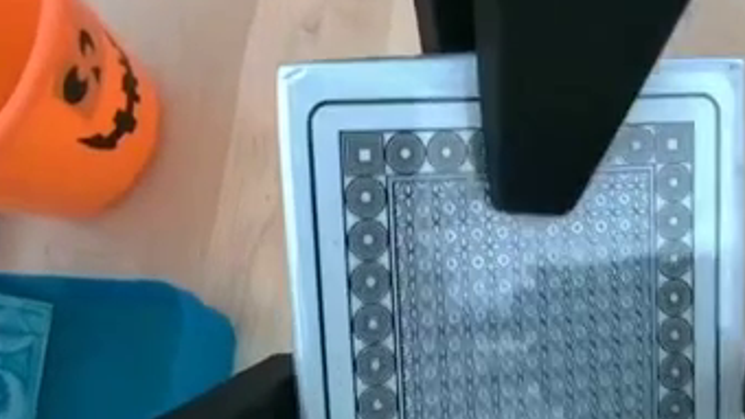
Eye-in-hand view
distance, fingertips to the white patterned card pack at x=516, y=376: 0.8 centimetres.
